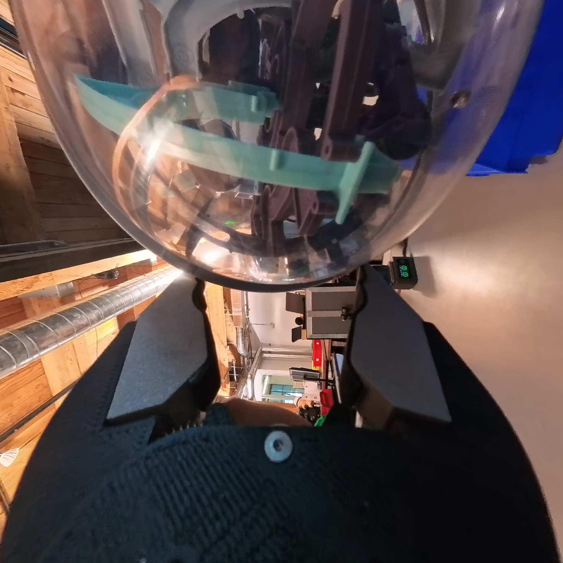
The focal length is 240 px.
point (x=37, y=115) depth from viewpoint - 2.13 metres
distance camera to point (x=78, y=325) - 1.72 metres
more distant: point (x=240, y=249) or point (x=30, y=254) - Point (x=30, y=254)
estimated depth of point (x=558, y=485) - 0.25 metres
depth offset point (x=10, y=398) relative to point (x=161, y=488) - 1.95 metres
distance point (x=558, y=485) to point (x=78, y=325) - 2.31 metres
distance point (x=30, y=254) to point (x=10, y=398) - 1.26 metres
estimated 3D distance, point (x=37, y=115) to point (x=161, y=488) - 3.38 metres
